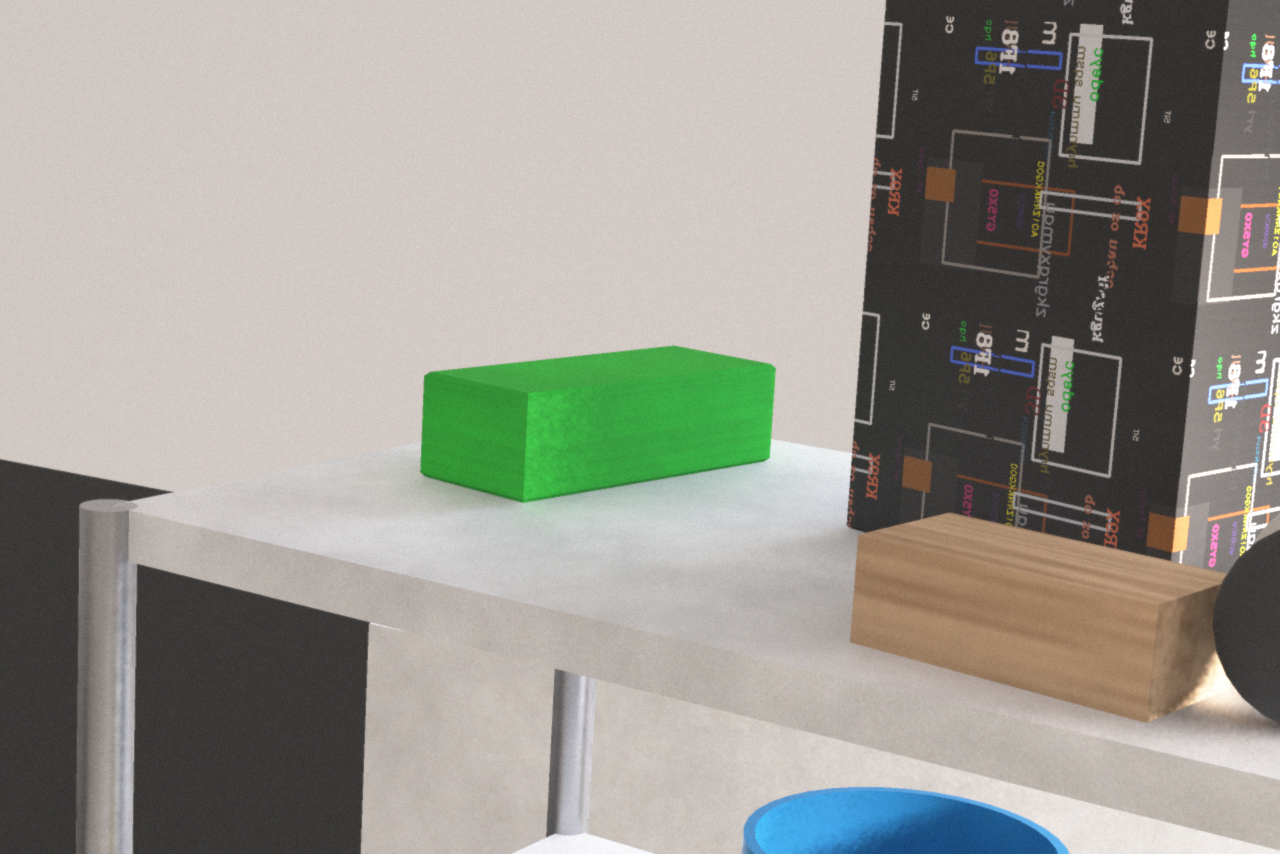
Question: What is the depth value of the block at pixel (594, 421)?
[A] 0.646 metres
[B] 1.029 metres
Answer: [A] 0.646 metres

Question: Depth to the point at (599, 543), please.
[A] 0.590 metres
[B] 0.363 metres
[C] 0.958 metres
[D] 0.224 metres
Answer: [A] 0.590 metres

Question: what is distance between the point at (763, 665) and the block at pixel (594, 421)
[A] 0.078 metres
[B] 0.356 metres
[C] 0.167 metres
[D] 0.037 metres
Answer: [C] 0.167 metres

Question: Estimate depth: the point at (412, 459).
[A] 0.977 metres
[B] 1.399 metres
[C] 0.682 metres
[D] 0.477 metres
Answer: [C] 0.682 metres

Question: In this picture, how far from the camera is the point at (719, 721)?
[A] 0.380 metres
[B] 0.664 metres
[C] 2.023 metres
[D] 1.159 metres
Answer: [D] 1.159 metres

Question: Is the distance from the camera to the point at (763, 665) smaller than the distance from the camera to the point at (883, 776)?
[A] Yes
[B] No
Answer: [A] Yes

